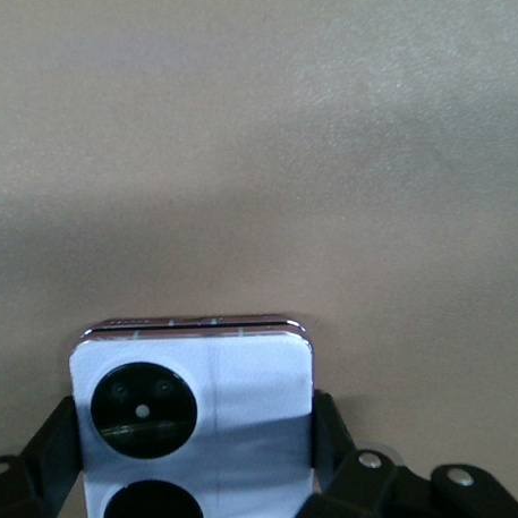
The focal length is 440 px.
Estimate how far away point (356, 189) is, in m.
0.134
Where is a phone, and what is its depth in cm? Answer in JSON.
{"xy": [194, 416], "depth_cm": 12.5}
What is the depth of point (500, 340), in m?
0.142
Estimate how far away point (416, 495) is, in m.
0.102
